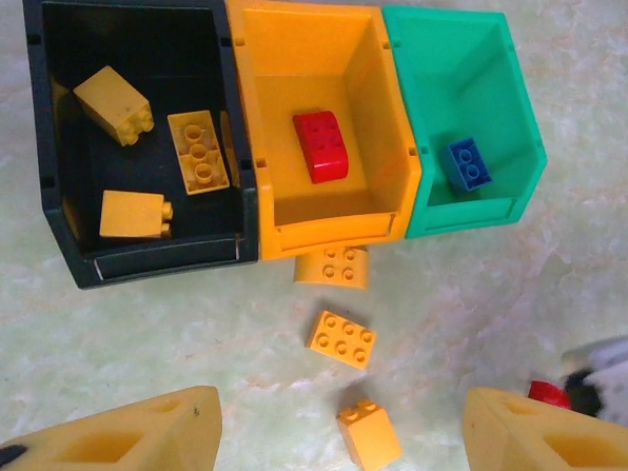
Q: Suppose wrapping paper unrolled sideways across the frame reached the yellow lego near column 109, row 99 first and the blue brick near column 462, row 162 second. Which edge, right or left, did it start at?
A: left
Q: If the image were rotated 90 degrees counterclockwise, would the yellow lego near column 109, row 99 be above or below the blue brick near column 462, row 162?
A: below
